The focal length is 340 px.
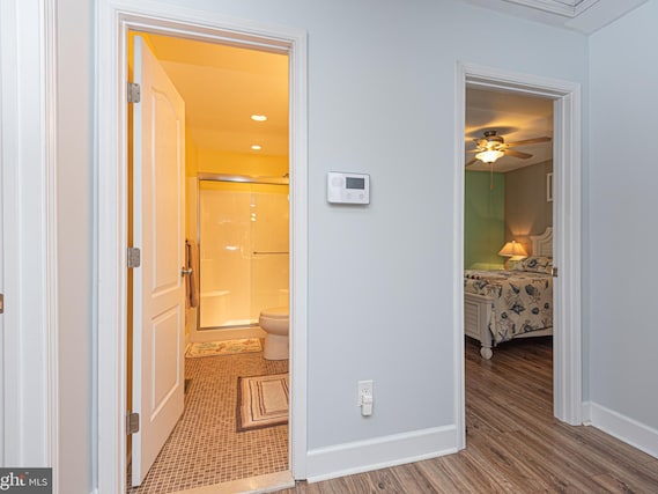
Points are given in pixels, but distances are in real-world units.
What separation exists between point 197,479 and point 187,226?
2864mm

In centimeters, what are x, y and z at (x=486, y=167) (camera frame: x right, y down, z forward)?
(280, -142, 596)

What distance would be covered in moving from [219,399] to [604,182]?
2.86m

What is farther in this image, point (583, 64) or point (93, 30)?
point (583, 64)

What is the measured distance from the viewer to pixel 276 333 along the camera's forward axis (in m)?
3.26

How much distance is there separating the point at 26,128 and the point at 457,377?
2.03m

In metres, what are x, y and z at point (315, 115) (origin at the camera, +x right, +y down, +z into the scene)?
(-0.06, -0.61, 1.59)

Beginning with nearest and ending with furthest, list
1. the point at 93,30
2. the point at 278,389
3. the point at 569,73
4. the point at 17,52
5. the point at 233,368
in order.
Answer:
the point at 17,52 → the point at 93,30 → the point at 569,73 → the point at 278,389 → the point at 233,368

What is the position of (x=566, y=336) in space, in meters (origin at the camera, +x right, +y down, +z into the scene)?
(1.46, 0.55, 2.04)

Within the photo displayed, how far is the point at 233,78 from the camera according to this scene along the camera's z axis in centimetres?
251

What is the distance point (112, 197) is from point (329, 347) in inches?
44.0

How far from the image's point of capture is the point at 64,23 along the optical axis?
47.7 inches

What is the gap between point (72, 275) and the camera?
1.27 metres

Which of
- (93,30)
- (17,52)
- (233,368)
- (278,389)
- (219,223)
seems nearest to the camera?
(17,52)

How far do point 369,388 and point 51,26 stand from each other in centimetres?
183

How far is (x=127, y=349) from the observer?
1.61 metres

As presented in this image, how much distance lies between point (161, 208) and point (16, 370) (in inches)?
36.1

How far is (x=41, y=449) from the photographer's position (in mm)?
1088

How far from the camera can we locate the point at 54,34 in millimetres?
1123

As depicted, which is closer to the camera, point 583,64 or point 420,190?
point 420,190

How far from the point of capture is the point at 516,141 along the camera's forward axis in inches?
162

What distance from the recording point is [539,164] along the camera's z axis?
18.5 feet

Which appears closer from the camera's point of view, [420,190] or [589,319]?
[420,190]
